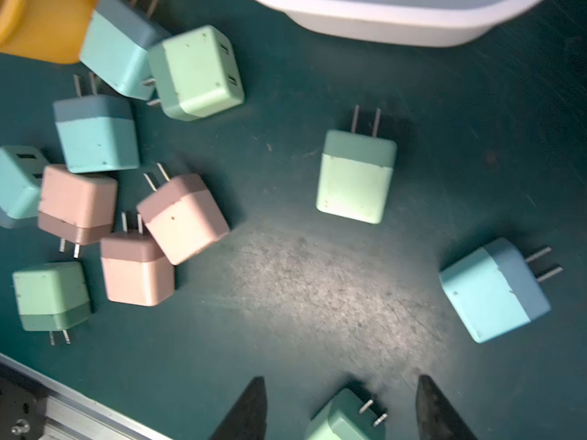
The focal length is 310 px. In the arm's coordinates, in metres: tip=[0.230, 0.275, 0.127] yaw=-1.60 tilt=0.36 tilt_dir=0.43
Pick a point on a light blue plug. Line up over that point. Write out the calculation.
Light blue plug: pixel (5, 187)
Where the gripper would land: (370, 282)
Error right in the image ≈ -0.263 m
Error up in the image ≈ 0.058 m
Image right, in the arm's axes = (cos(yaw), sin(yaw)) = (cos(-1.60), sin(-1.60)) = (-0.029, -1.000)
Image up, in the arm's axes = (-sin(yaw), cos(yaw)) = (1.000, -0.029)
Move = error right × image right + error up × image up = -0.263 × (-0.029, -1.000) + 0.058 × (1.000, -0.029) = (0.066, 0.261) m
Target = tip + move = (0.230, 0.275) + (0.066, 0.261) = (0.296, 0.536) m
Length of the move = √(0.066² + 0.261²) = 0.269 m
Lined up already (within 0.02 m)? 0.269 ≥ 0.02, so no
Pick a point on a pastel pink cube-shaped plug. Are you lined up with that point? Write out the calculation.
Pastel pink cube-shaped plug: pixel (181, 213)
Where the gripper would land: (370, 282)
Error right in the image ≈ -0.123 m
Error up in the image ≈ 0.044 m
Image right, in the arm's axes = (cos(yaw), sin(yaw)) = (cos(-1.60), sin(-1.60)) = (-0.029, -1.000)
Image up, in the arm's axes = (-sin(yaw), cos(yaw)) = (1.000, -0.029)
Move = error right × image right + error up × image up = -0.123 × (-0.029, -1.000) + 0.044 × (1.000, -0.029) = (0.048, 0.122) m
Target = tip + move = (0.230, 0.275) + (0.048, 0.122) = (0.278, 0.397) m
Length of the move = √(0.048² + 0.122²) = 0.131 m
Lined up (within 0.02 m)? 0.131 ≥ 0.02, so no
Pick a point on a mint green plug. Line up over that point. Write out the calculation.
Mint green plug: pixel (345, 438)
Where the gripper would land: (370, 282)
Error right in the image ≈ -0.013 m
Error up in the image ≈ -0.093 m
Image right, in the arm's axes = (cos(yaw), sin(yaw)) = (cos(-1.60), sin(-1.60)) = (-0.029, -1.000)
Image up, in the arm's axes = (-sin(yaw), cos(yaw)) = (1.000, -0.029)
Move = error right × image right + error up × image up = -0.013 × (-0.029, -1.000) + (-0.093) × (1.000, -0.029) = (-0.093, 0.016) m
Target = tip + move = (0.230, 0.275) + (-0.093, 0.016) = (0.137, 0.291) m
Length of the move = √((-0.093)² + 0.016²) = 0.094 m
Lined up already (within 0.02 m)? 0.094 ≥ 0.02, so no
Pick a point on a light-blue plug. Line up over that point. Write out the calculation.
Light-blue plug: pixel (120, 33)
Where the gripper would land: (370, 282)
Error right in the image ≈ -0.155 m
Error up in the image ≈ 0.148 m
Image right, in the arm's axes = (cos(yaw), sin(yaw)) = (cos(-1.60), sin(-1.60)) = (-0.029, -1.000)
Image up, in the arm's axes = (-sin(yaw), cos(yaw)) = (1.000, -0.029)
Move = error right × image right + error up × image up = -0.155 × (-0.029, -1.000) + 0.148 × (1.000, -0.029) = (0.152, 0.151) m
Target = tip + move = (0.230, 0.275) + (0.152, 0.151) = (0.382, 0.426) m
Length of the move = √(0.152² + 0.151²) = 0.214 m
Lined up already (within 0.02 m)? 0.214 ≥ 0.02, so no
